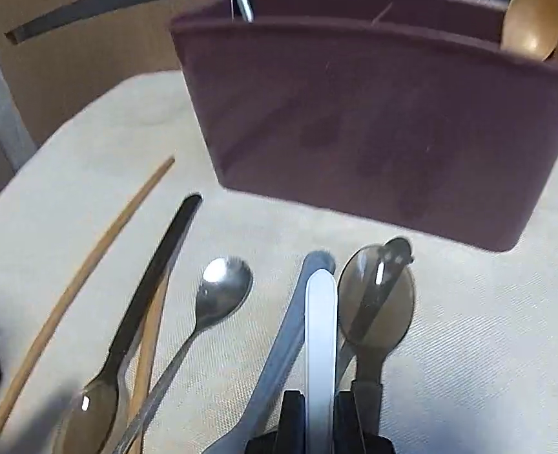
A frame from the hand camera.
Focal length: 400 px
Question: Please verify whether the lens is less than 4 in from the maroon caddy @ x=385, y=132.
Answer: No

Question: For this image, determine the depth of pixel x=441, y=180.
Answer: 6.5 in

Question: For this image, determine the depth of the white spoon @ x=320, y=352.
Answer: 4.5 in

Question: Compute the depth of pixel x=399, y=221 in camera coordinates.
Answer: 7.6 in

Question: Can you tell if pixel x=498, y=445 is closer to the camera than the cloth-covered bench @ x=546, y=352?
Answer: Yes

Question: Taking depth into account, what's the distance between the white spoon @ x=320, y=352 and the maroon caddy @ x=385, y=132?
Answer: 3.8 in

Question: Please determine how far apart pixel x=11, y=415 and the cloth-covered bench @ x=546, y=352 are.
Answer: 9.9 in

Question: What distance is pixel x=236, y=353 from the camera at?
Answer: 6.2 in

